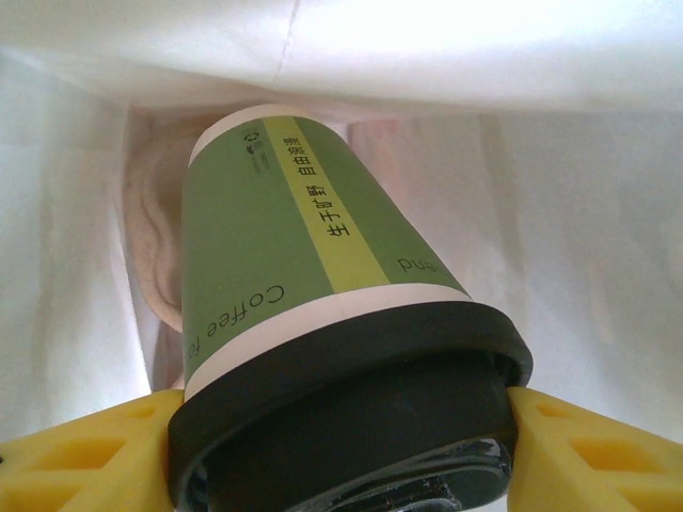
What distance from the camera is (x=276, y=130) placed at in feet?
0.433

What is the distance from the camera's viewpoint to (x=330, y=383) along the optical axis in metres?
0.066

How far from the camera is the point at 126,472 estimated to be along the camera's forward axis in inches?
2.54

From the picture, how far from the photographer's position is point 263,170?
11.4cm

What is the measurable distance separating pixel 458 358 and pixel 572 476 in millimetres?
24

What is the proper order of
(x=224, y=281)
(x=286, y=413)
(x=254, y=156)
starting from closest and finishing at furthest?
(x=286, y=413) → (x=224, y=281) → (x=254, y=156)

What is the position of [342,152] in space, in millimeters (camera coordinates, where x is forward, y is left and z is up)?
(135, -2, 34)

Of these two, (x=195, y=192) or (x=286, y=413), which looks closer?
(x=286, y=413)

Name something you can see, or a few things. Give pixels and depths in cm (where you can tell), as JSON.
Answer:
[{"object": "takeout coffee", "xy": [283, 240], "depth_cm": 9.1}, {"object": "brown pulp carrier", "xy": [149, 251]}, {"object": "black lid", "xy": [352, 395], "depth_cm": 6.8}]

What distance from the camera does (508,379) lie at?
0.090 meters

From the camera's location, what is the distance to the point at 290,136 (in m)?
0.130

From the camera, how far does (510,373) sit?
8.8 centimetres

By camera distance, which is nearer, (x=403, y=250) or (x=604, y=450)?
(x=604, y=450)

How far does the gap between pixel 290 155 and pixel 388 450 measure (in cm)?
8.4

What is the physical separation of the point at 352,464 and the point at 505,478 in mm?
40

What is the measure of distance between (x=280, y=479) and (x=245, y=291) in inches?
1.38

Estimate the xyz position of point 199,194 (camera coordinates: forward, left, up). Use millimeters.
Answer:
(122, 40, 18)

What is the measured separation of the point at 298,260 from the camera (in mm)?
86
